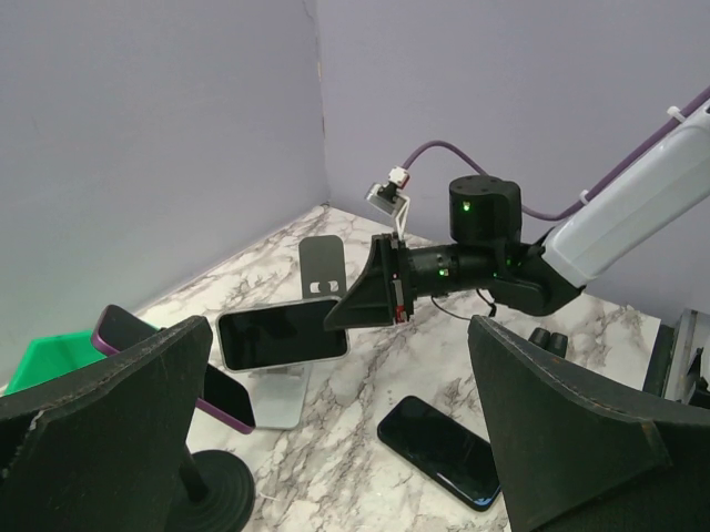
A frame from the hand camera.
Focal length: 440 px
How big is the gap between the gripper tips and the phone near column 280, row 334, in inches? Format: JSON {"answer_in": 14.7}
